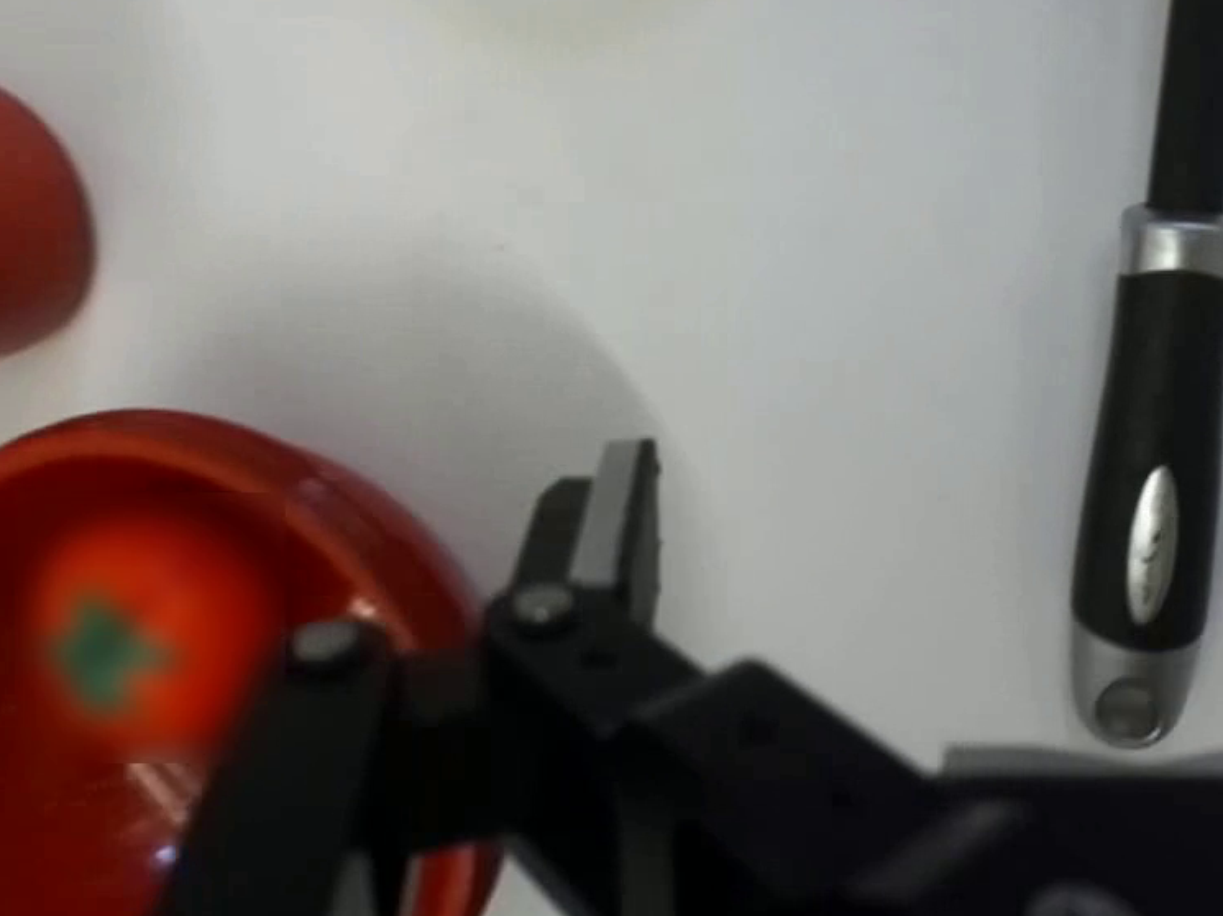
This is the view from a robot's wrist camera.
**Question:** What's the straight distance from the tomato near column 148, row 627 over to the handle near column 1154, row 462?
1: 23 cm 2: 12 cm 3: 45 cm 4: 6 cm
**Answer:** 1

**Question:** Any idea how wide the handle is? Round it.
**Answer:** 3 cm

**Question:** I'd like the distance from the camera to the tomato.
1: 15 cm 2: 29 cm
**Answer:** 2

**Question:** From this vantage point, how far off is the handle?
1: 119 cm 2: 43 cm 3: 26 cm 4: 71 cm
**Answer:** 3

